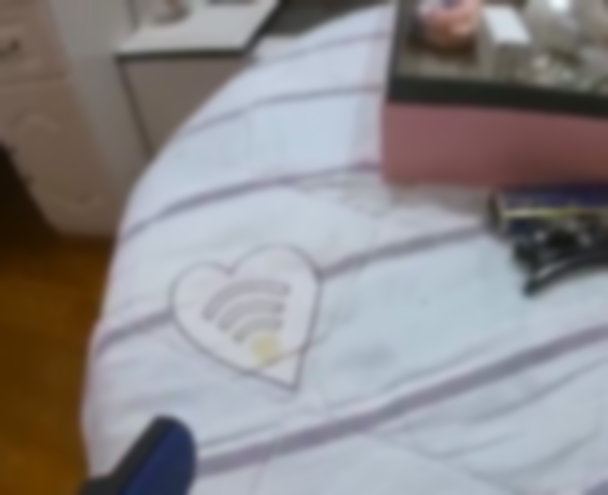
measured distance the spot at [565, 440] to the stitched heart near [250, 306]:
13.3 cm
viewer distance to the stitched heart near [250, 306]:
21.5 cm
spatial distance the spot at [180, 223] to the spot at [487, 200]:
14.7 cm
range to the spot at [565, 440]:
16.0 cm
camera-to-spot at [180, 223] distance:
25.0 cm
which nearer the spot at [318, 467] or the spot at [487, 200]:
the spot at [318, 467]
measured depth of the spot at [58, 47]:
85.2 cm
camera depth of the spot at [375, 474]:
16.4 cm
